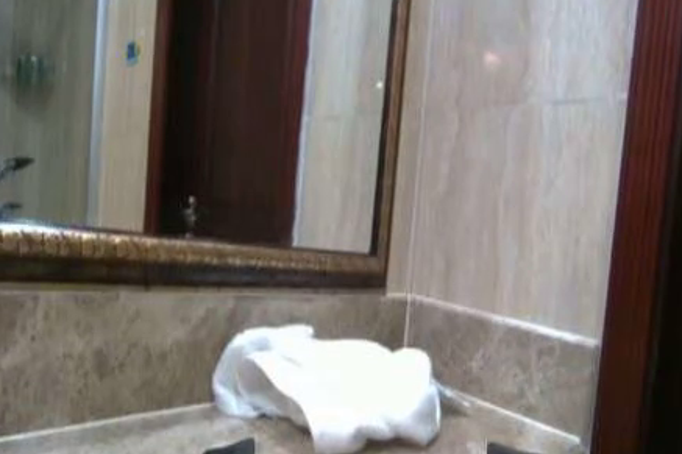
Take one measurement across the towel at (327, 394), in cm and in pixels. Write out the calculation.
Actual size ≈ 31.9 cm
Opposite edges: (215, 370), (439, 418)
Size in the image = √((439 - 215)² + (418 - 370)²) = 229 px
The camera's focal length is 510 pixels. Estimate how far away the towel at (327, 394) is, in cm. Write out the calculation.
Distance = focal length · actual size / size in the image = 510 · 31.9 / 229 = 71.0 cm
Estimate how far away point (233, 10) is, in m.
1.607
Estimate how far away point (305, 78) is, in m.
1.267
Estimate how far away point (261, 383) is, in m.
0.694
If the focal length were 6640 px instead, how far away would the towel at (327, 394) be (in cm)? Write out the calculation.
Distance = focal length · actual size / size in the image = 6640 · 31.9 / 229 = 925.0 cm
